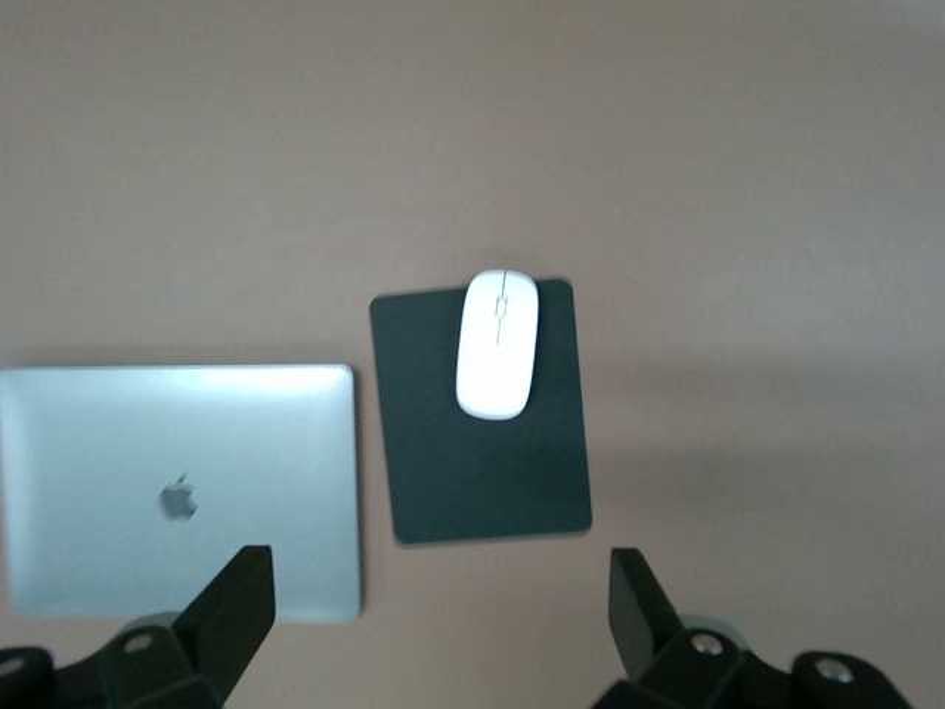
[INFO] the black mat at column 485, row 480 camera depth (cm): 46.8
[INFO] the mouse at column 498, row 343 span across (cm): 5.7
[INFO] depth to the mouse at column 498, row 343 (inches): 16.9
